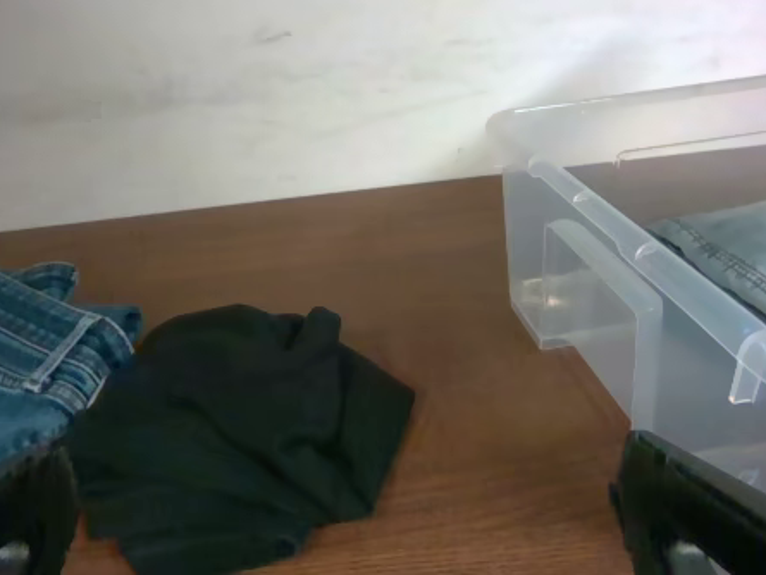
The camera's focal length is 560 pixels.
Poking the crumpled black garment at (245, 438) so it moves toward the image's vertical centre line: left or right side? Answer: left
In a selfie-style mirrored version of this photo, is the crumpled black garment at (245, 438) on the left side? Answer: no
